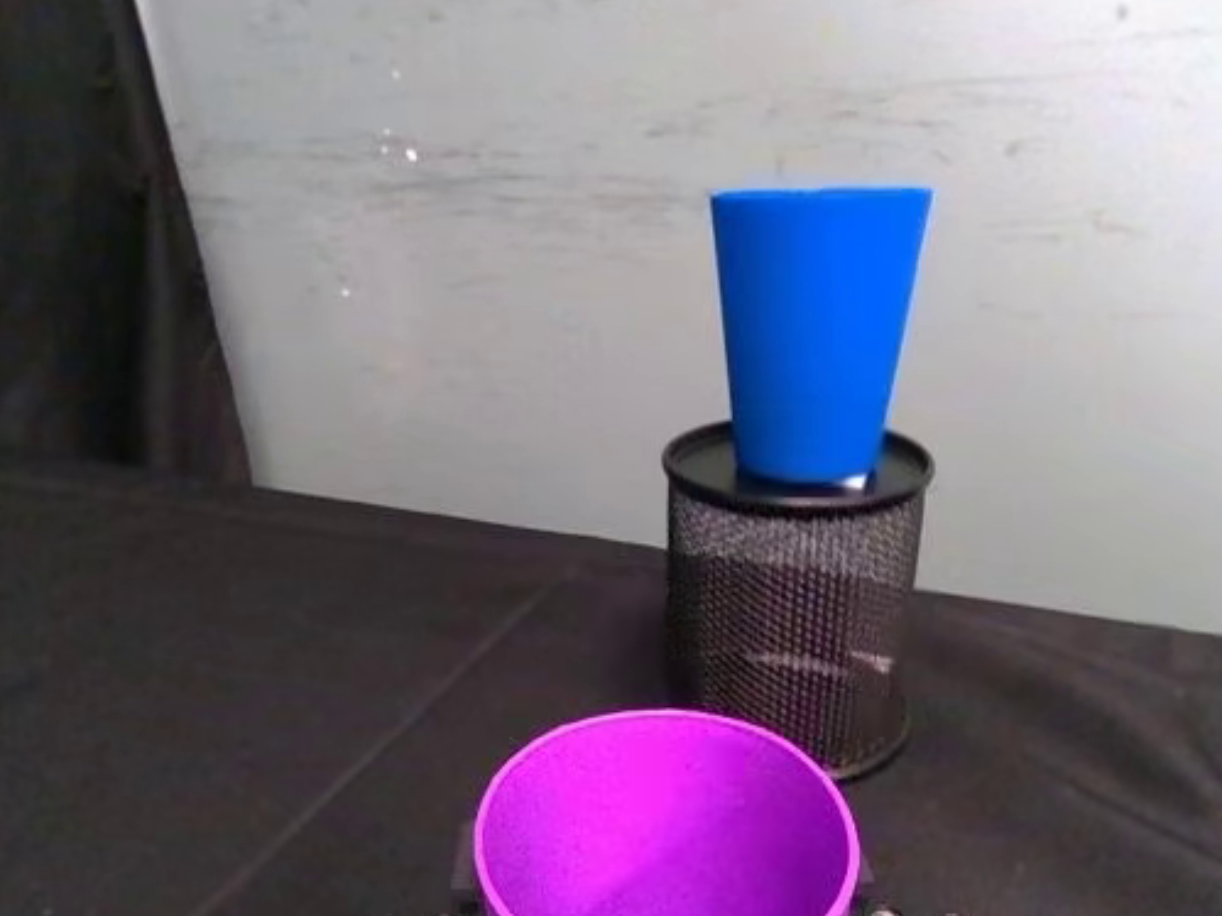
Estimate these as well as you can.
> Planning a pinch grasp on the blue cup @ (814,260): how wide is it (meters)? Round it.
approx. 0.05 m
